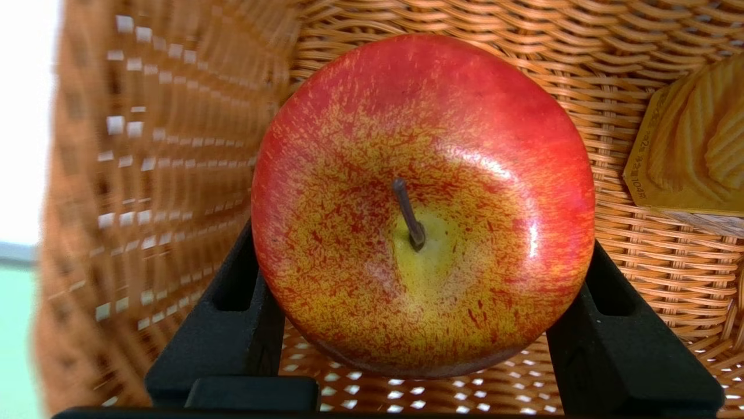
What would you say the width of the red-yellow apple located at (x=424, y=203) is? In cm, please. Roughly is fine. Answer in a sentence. The real-world width of the red-yellow apple located at (x=424, y=203) is close to 7 cm.
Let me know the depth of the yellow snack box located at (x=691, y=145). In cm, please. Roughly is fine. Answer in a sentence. The depth of the yellow snack box located at (x=691, y=145) is 13 cm.
